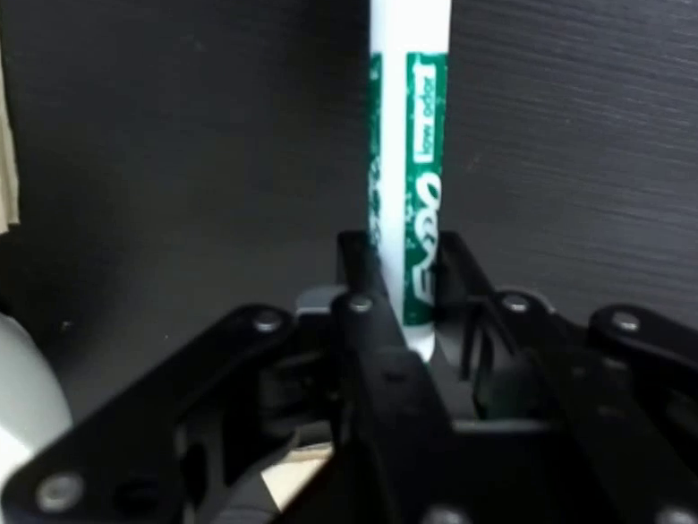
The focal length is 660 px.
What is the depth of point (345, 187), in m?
0.202
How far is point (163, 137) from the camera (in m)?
0.193
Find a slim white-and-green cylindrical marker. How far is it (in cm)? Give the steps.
Position in the image: (410, 16)
Opposite edges: (369, 164), (440, 165)
Apparent size = sqrt((440 - 369)^2 + (165 - 164)^2) = 71 px
Actual size ≈ 1.6 cm
Depth = focal length * actual size / apparent size = 660 * 1.6 / 71 = 14.9 cm
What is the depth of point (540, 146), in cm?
19.4
